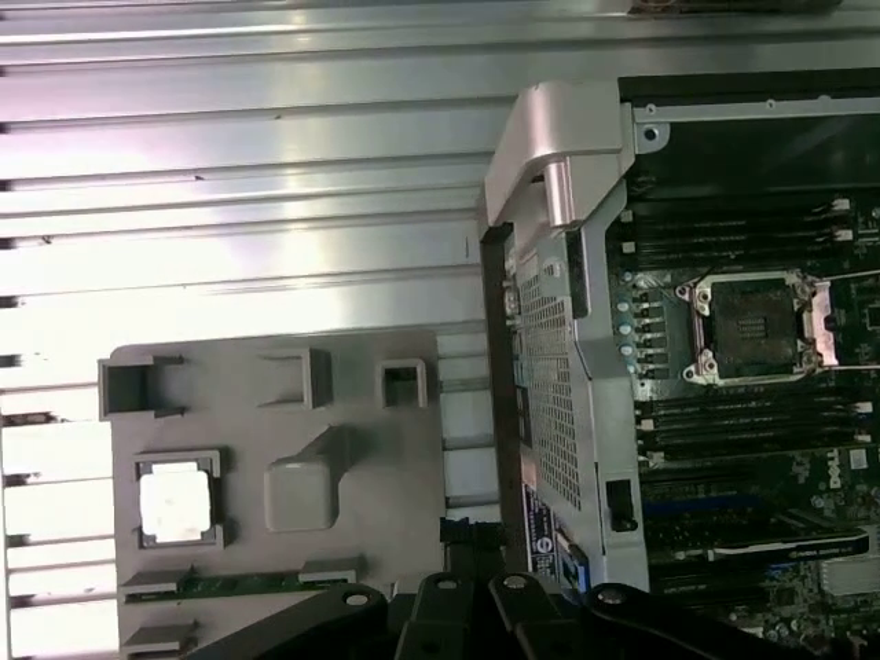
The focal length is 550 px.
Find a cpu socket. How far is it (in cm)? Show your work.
Position in the image: (759, 322)
Edges: (691, 333), (824, 321)
Span in pixels = √((824 - 691)² + (333 - 321)²) = 134 px
Actual span ≈ 9.0 cm
Depth = focal length · actual span / span in pixels = 550 · 9.0 / 134 = 36.9 cm
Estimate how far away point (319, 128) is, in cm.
38.0
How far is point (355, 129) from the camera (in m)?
0.381
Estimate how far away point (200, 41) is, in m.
0.378
